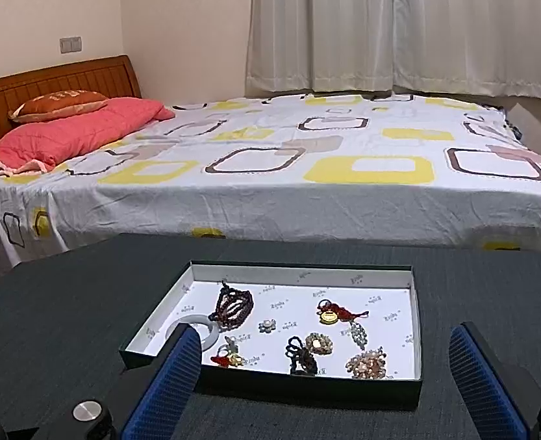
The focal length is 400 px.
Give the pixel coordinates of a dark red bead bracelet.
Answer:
[232,304]

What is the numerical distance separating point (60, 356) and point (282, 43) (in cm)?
189.1

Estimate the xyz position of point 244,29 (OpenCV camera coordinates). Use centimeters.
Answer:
(-17.0, -105.6, 205.7)

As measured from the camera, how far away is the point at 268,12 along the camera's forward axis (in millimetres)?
1906

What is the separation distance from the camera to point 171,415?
9.0cm

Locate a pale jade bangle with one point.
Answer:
[210,326]

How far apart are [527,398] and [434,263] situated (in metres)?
0.560

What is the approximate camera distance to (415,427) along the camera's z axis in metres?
0.313

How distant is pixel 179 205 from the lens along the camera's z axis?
2.765 feet

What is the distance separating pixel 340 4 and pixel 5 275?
1.815m

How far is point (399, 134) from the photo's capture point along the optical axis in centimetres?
109.9

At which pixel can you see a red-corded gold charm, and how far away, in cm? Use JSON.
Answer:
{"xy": [331, 314], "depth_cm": 48.5}

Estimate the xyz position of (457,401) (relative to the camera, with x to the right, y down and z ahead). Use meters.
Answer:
(0.177, 0.179, 0.329)

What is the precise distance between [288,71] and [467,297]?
1.781 m

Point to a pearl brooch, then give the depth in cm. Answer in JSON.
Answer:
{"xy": [369, 361], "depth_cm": 39.0}

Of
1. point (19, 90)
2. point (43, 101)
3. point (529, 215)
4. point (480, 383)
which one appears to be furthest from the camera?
point (19, 90)

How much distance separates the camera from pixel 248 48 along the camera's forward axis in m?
2.094

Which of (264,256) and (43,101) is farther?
(43,101)

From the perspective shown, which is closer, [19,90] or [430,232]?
[430,232]

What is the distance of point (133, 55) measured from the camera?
2317 mm

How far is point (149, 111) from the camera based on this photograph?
5.813ft
